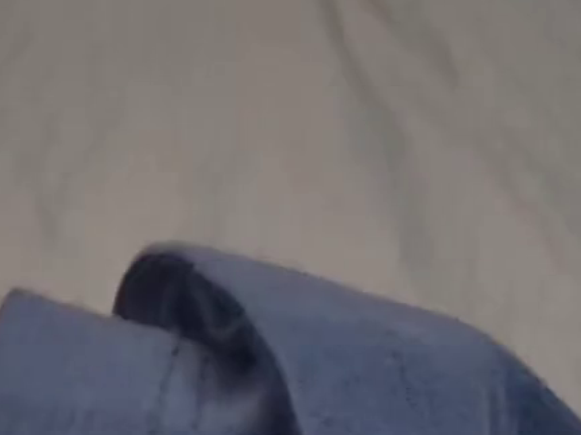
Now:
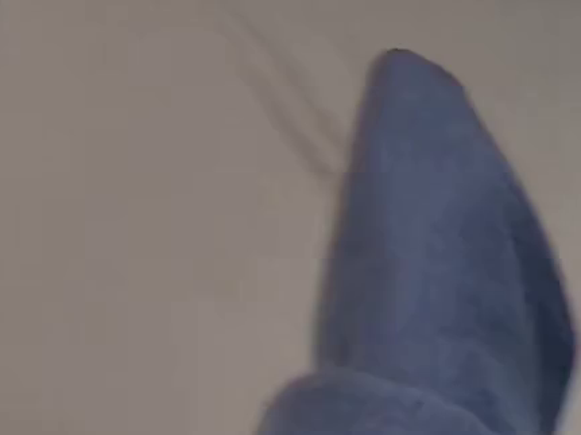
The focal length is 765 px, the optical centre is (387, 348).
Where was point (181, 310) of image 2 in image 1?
out of view
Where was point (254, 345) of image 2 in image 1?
out of view
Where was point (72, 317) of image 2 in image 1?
out of view
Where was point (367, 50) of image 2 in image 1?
out of view
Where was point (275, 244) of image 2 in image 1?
out of view
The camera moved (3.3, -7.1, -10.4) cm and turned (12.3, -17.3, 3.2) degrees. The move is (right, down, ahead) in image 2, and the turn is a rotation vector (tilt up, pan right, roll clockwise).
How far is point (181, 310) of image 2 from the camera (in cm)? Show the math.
In image 1: out of view, so can't triangulate
Depth ≈ 37.7 cm
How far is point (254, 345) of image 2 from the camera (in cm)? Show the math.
In image 1: out of view, so can't triangulate
Depth ≈ 36.5 cm
